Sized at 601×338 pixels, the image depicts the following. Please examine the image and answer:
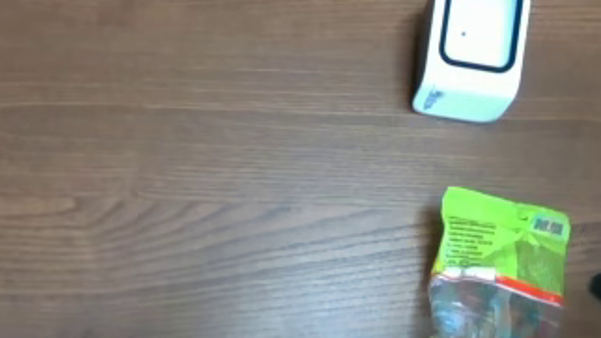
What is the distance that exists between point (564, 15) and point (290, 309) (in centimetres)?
43.3

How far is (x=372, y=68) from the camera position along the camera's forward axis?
1.981 ft

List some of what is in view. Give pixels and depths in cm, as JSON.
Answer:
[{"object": "packet", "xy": [495, 301], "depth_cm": 52.3}]

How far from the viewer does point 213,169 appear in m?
0.555

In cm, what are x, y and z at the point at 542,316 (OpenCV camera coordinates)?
(21.4, 13.0, 52.8)

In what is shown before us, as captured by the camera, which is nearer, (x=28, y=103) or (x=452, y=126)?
(x=28, y=103)

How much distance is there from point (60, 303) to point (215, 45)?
0.272 metres

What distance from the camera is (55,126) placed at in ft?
1.810

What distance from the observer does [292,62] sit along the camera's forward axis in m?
0.597

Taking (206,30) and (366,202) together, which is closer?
(366,202)

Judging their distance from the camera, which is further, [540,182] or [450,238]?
[540,182]

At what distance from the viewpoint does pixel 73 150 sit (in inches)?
21.53

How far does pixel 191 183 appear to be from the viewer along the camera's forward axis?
0.548 m

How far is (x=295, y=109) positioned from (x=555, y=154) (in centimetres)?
26.3

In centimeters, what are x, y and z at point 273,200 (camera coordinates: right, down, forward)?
(-2.4, 2.9, 55.1)

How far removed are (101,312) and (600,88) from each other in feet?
1.754

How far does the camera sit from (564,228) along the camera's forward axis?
552 millimetres

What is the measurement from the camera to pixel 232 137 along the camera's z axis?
1.858 ft
